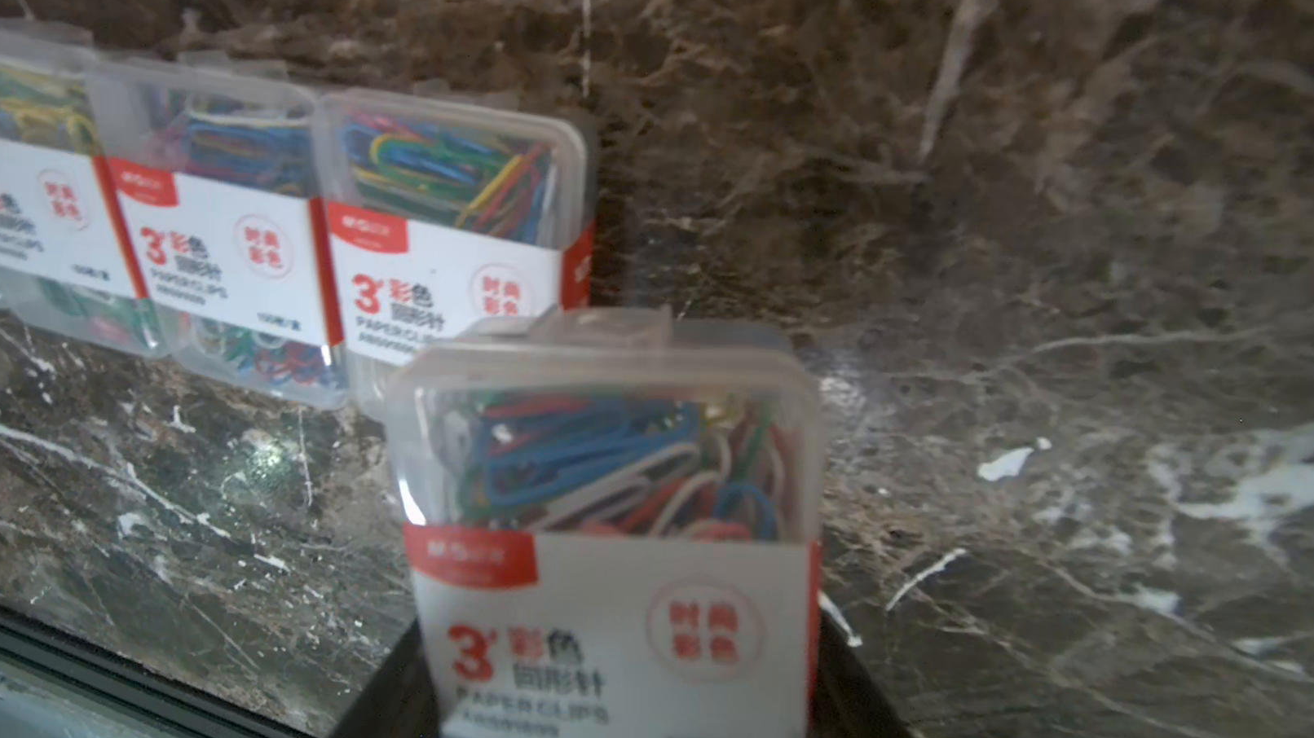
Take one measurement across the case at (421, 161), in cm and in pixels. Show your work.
Actual span ≈ 5.3 cm
Opposite edges: (320, 144), (595, 191)
Span in pixels = sqrt((595 - 320)^2 + (191 - 144)^2) = 279 px
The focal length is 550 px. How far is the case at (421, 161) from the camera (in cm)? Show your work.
Distance from the camera = focal length * actual span / span in pixels = 550 * 5.3 / 279 = 10.4 cm
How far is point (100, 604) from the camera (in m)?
0.277
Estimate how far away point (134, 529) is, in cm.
23.4
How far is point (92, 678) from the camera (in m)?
0.317
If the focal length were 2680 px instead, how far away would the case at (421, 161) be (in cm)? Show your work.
Distance from the camera = focal length * actual span / span in pixels = 2680 * 5.3 / 279 = 50.9 cm
